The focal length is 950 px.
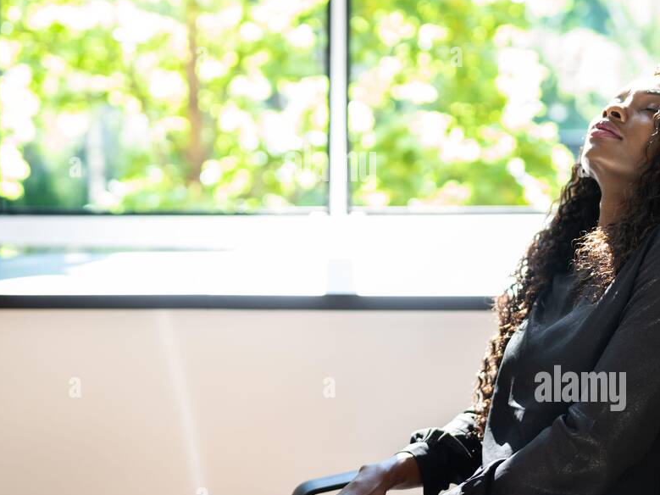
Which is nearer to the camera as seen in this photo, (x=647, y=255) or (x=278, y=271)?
(x=647, y=255)

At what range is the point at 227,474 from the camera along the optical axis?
2239 millimetres

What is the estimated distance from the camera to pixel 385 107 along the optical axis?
467 cm

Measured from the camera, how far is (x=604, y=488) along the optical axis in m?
1.34

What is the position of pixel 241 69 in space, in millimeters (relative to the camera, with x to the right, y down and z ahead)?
(-434, -866, 4620)

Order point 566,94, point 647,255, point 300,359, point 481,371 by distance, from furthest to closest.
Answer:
point 566,94, point 300,359, point 481,371, point 647,255

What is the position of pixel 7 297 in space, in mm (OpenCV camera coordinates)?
(-743, 114, 2200)

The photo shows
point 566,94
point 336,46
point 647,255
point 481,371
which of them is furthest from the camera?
point 566,94

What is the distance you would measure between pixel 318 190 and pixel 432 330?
37.5 inches

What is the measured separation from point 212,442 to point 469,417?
0.76m

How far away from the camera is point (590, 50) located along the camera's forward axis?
4329mm

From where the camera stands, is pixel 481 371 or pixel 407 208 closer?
pixel 481 371

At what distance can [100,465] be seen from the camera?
2.26 m

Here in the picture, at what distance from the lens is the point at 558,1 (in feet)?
13.7

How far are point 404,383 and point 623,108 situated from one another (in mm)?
924

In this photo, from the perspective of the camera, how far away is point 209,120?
4.74m

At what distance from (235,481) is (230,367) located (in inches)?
10.5

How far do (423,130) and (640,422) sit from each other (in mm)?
3509

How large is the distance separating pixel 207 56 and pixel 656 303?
371 centimetres

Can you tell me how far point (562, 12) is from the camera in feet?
13.8

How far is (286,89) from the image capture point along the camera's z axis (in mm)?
4597

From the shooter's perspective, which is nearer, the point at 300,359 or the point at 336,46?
the point at 300,359

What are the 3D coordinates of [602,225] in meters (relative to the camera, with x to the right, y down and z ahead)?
(0.45, -0.04, 1.57)
